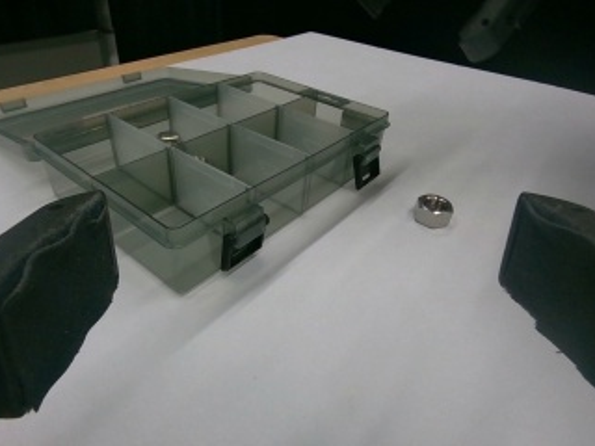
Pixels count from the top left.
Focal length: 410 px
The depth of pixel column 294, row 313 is 190 mm.
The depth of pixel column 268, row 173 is 252 mm.
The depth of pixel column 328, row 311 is 193 mm.
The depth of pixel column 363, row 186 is 292 mm.
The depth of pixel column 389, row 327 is 188 mm.
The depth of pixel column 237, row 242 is 190 mm.
